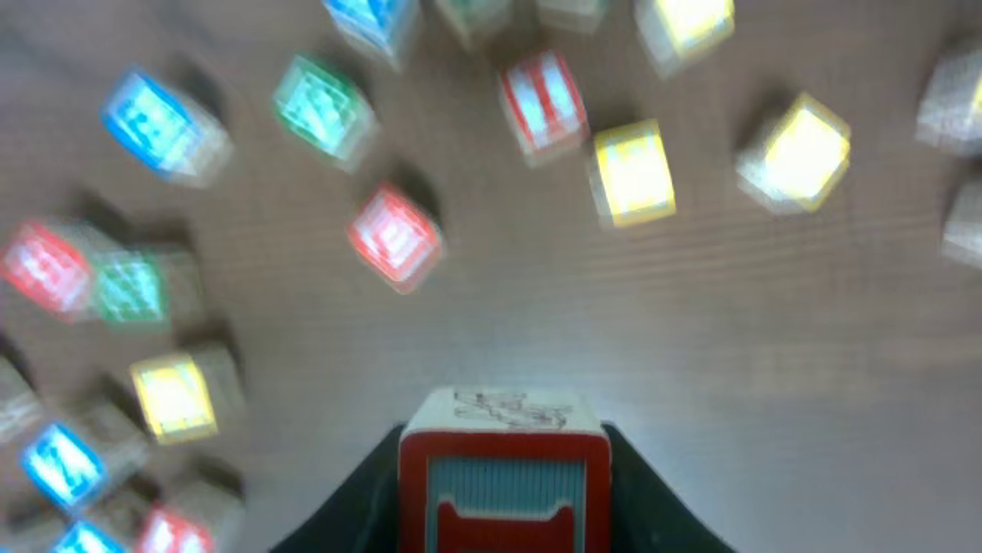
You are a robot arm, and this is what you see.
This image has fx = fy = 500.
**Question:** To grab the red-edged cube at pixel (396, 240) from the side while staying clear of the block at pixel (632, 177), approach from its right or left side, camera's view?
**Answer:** left

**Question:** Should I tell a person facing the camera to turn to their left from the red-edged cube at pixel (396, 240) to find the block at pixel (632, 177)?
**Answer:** yes

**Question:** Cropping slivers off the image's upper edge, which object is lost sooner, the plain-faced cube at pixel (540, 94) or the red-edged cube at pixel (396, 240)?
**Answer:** the plain-faced cube

